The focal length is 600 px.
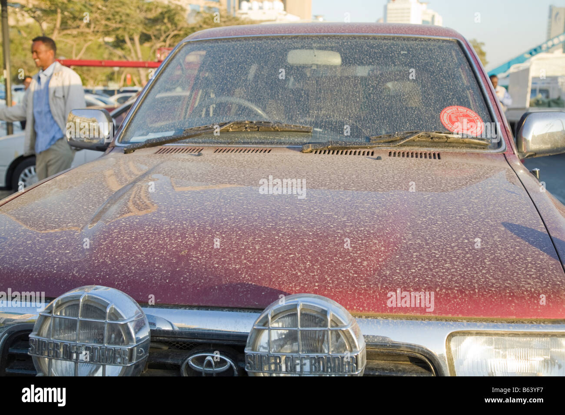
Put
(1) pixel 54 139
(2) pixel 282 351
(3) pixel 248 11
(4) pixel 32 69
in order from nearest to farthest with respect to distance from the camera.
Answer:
(2) pixel 282 351, (1) pixel 54 139, (4) pixel 32 69, (3) pixel 248 11

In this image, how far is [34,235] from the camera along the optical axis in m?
1.73

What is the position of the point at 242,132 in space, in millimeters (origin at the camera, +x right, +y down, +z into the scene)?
(-172, -323, 2580)

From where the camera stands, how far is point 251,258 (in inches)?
58.9

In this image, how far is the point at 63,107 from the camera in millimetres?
6016

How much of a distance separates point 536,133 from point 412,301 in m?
1.39

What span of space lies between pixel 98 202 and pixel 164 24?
38.1m

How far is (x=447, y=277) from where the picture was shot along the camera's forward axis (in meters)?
1.43

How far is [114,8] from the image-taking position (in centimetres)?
3225

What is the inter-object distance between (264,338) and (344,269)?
0.96 feet

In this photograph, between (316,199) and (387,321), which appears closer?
(387,321)

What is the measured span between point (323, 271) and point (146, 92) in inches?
69.0

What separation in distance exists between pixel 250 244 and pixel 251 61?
4.90 ft

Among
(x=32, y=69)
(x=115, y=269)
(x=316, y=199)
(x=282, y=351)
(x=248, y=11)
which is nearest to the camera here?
(x=282, y=351)

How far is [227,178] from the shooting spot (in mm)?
2084

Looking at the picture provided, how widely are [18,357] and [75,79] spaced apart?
5.03 meters

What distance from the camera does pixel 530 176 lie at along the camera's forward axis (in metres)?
2.21

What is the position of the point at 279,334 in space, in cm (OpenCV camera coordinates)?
(-1, 27, 127)

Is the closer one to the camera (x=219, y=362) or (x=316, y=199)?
(x=219, y=362)

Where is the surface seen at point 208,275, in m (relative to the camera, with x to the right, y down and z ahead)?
(-0.18, 0.17, 1.47)

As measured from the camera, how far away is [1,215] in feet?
6.43

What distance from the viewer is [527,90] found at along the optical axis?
1905 centimetres

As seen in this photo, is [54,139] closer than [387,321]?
No
